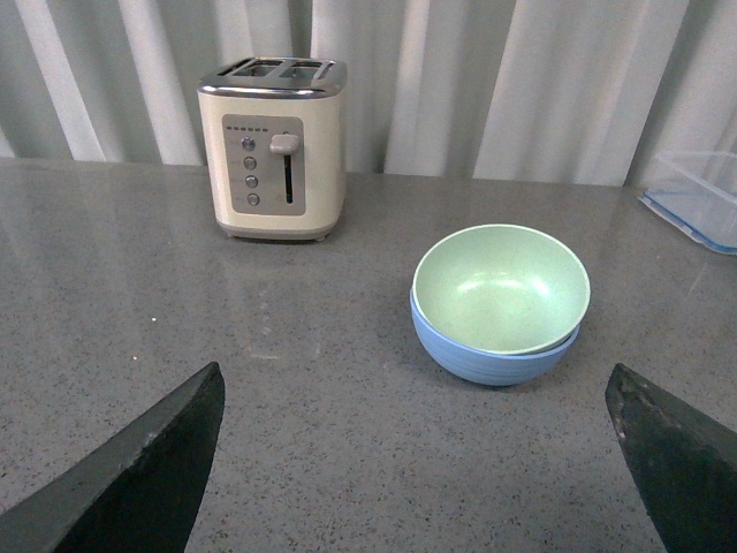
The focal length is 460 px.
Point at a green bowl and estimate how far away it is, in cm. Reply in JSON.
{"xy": [502, 288], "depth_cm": 41.6}
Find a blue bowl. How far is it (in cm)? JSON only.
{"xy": [477, 365], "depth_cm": 33.3}
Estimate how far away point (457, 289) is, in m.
0.413
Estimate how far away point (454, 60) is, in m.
0.673
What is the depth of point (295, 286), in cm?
47.8
